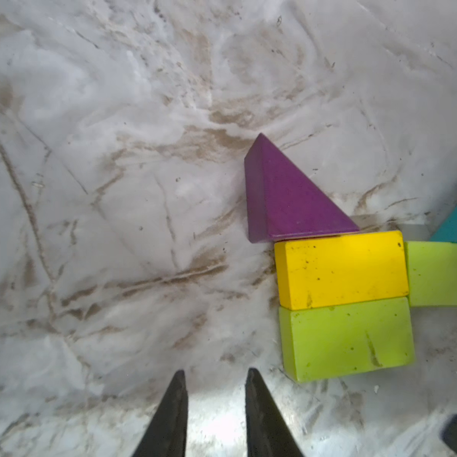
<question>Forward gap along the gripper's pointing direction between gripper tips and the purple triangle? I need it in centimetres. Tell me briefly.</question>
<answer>It's 3.4 cm.</answer>
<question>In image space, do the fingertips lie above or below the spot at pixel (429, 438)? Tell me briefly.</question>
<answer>In the photo, the fingertips are above the spot at pixel (429, 438).</answer>
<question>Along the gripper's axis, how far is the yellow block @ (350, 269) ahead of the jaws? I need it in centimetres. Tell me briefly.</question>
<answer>Approximately 3.9 cm.</answer>
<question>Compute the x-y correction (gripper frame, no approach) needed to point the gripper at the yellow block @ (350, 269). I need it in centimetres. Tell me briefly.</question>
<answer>It's 6.3 cm to the right and 2.1 cm up.</answer>
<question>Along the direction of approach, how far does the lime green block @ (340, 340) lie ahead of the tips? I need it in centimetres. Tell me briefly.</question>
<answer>Still 2.2 cm.</answer>
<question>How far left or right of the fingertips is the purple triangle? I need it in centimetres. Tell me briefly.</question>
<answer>I'd say 3.0 cm to the right.</answer>
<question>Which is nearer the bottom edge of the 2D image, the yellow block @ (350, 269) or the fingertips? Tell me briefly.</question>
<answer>The fingertips are closer to the bottom edge than the yellow block @ (350, 269).</answer>
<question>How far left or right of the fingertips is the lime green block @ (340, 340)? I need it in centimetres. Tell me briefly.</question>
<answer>About 5.6 cm to the right, I think.</answer>
